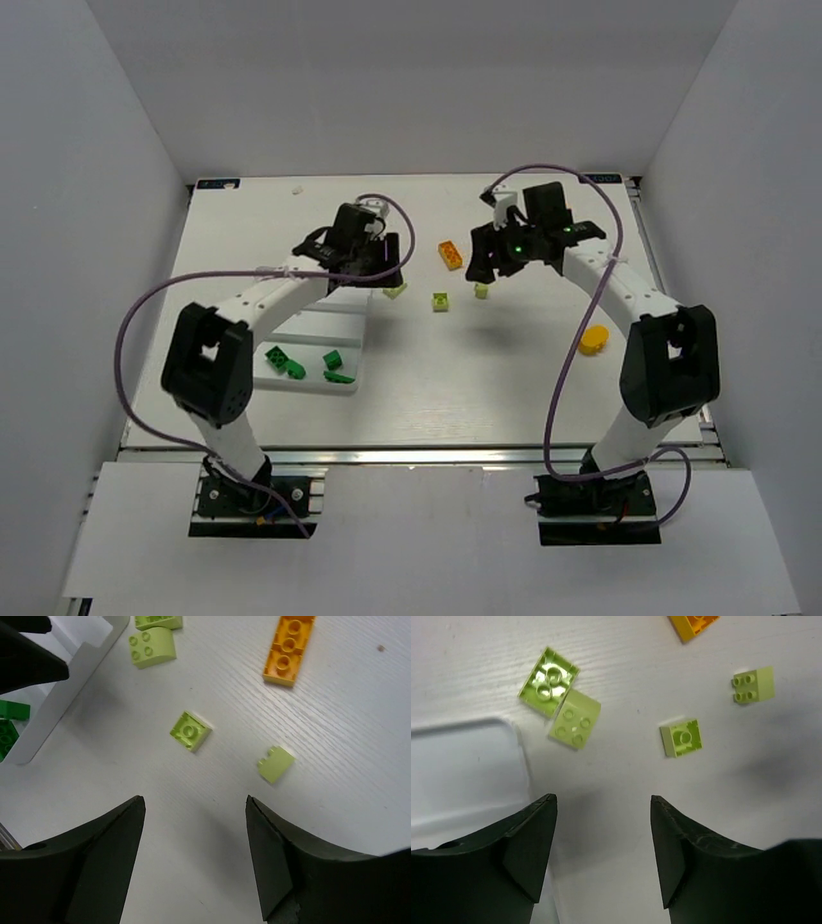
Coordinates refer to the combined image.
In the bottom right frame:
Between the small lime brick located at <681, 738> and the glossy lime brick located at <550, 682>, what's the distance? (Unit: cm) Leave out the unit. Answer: 13.3
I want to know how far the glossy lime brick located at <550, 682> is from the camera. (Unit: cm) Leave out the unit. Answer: 20.3
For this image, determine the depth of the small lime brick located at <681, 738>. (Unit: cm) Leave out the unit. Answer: 24.8
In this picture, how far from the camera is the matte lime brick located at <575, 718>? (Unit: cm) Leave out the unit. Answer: 21.5
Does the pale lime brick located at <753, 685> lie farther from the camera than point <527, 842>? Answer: yes
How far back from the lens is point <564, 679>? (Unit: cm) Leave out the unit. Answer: 20.7
